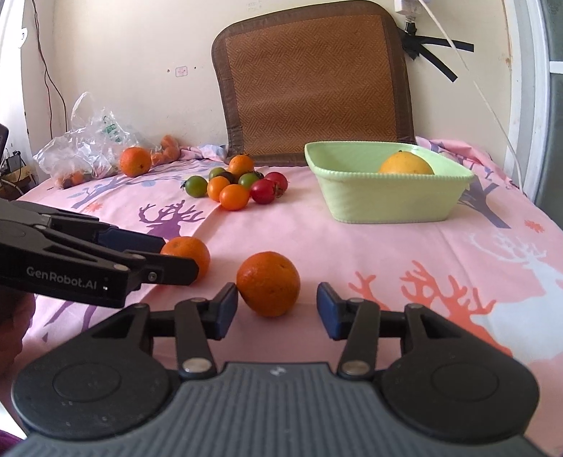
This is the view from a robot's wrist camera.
Could you work out the distance between the green basket @ (387,203) and the crumpled plastic bag @ (88,145)?
Answer:
Around 64.9 centimetres.
How far apart, point to point, are the yellow fruit @ (406,163) and the point at (462,47)?
Answer:
Around 41.6 centimetres.
Say how far the point at (225,430) is from the point at (361,381).
Answer:
Around 3.2 centimetres.
is the yellow fruit @ (406,163) closer than 50 centimetres to the camera
(Y/N)
Answer:
Y.
Please estimate how far the point at (470,393) lies from the point at (196,253).
Answer:
Around 17.6 centimetres.
Which is closer to where the photo was taken from, the crumpled plastic bag @ (88,145) or the green basket @ (387,203)?
Answer:
The green basket.
Of the point at (361,381) and the point at (462,47), which is a longer way from the camera?
Answer:
The point at (462,47).
